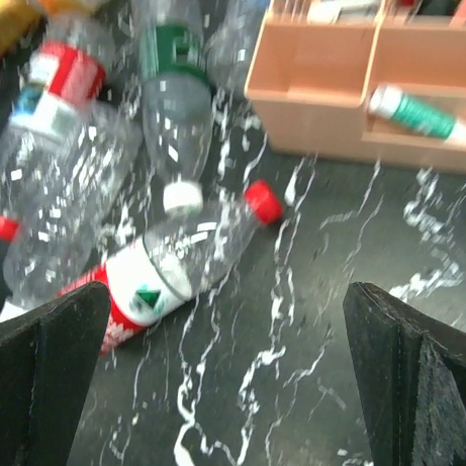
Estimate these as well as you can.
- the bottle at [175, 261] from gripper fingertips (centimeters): 18
